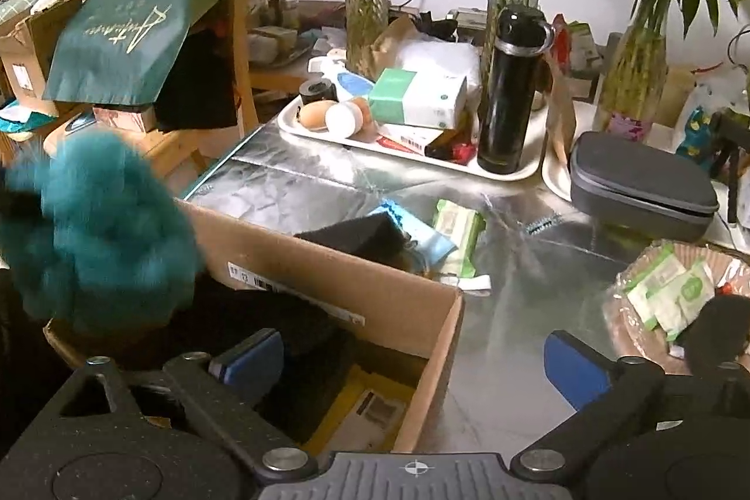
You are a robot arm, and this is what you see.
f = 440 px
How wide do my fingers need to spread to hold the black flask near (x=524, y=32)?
Best guess: 2.4 inches.
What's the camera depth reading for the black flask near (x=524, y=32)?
Depth: 18.7 inches.
